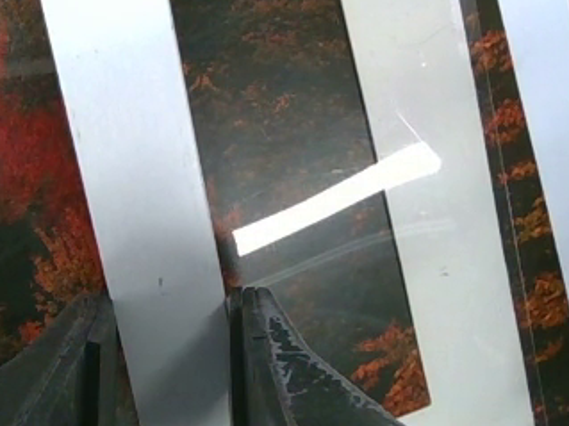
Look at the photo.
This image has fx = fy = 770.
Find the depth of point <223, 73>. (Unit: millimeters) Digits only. 149
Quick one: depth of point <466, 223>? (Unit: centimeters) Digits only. 17.6
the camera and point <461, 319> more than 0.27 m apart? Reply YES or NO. NO
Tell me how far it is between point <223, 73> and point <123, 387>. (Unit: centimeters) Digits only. 6.9
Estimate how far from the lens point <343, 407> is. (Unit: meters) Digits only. 0.092
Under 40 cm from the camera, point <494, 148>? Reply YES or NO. YES
